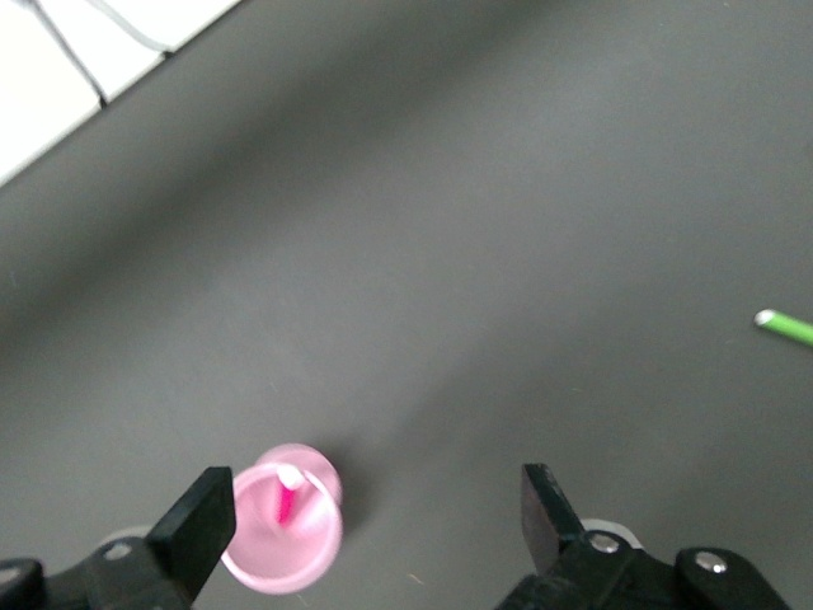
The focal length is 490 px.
You're looking through the wrist camera. How would you move to aim straight at the pink cup in inches?
Answer: 3.8 inches to the left, 6.1 inches down.
If the hand keeps moving straight where it points, how far until the fingertips are level with the pink cup in inches?
Answer: 9.4 inches.
